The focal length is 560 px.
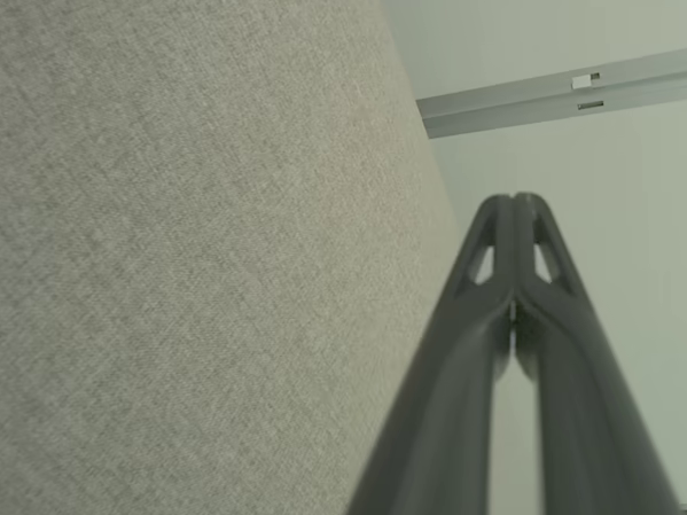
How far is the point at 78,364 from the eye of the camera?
0.166 metres

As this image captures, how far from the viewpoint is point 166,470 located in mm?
188

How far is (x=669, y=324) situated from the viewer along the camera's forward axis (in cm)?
79.9

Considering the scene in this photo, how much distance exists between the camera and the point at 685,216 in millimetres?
677

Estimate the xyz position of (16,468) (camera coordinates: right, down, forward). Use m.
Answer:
(-0.071, 0.046, 0.153)

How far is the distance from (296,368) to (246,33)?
5.37 inches

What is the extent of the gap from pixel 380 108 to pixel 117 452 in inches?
9.60

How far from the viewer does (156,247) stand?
18.9 centimetres

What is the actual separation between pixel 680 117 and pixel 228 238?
60.3 cm

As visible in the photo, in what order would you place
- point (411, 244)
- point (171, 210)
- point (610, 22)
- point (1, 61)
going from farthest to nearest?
point (610, 22), point (411, 244), point (171, 210), point (1, 61)

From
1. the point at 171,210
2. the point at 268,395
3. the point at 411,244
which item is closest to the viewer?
the point at 171,210

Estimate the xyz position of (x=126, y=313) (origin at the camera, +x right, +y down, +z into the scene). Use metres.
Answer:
(-0.058, 0.015, 0.179)

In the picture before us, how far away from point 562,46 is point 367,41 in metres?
0.358

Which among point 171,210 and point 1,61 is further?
point 171,210

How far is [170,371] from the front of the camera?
0.191 metres

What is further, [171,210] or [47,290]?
[171,210]

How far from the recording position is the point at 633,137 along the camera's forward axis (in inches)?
25.00

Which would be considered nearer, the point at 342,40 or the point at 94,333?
the point at 94,333

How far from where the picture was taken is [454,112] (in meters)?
0.703

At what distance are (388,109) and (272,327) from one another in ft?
0.617

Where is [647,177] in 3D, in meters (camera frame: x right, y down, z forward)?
(0.392, -0.100, 0.663)

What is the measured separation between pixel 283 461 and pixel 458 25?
54.9 cm

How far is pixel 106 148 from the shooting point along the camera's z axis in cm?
17.6
